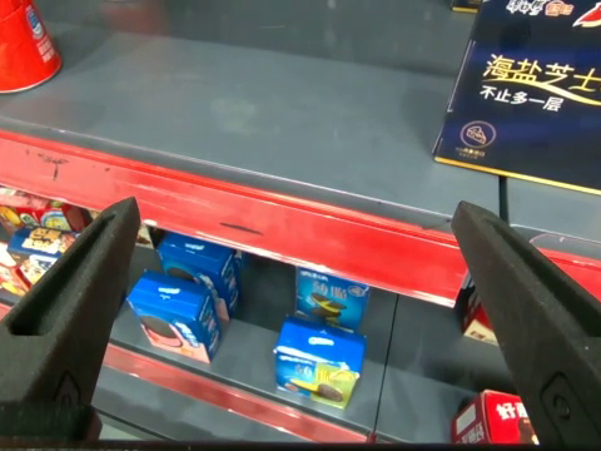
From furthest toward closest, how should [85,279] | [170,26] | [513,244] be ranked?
[170,26], [513,244], [85,279]

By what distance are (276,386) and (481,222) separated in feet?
1.756

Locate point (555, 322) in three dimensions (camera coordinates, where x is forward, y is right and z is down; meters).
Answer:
(0.083, 0.049, 0.019)

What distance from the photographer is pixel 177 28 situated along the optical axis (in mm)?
363

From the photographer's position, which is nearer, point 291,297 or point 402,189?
point 402,189

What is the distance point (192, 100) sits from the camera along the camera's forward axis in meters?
0.286

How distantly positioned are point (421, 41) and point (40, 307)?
13.71 inches

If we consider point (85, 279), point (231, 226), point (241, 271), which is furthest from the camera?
point (241, 271)

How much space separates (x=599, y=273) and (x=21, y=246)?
65.3 cm

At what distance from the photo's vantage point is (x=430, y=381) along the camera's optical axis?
1.961ft

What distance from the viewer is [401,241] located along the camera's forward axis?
0.718 ft

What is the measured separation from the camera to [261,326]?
2.120ft

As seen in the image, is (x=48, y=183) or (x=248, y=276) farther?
(x=248, y=276)

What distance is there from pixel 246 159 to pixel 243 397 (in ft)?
1.496

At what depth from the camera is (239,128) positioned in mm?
265

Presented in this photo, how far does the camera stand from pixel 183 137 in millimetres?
259

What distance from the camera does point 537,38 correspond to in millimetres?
180

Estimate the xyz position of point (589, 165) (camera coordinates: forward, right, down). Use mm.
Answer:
(213, 143, -30)

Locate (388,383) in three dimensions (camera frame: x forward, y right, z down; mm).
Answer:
(596, 125, 227)

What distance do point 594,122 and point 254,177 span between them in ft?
0.550

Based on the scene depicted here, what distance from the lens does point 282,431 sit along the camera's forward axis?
0.620 meters

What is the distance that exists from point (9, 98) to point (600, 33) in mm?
359

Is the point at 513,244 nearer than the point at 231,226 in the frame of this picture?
Yes
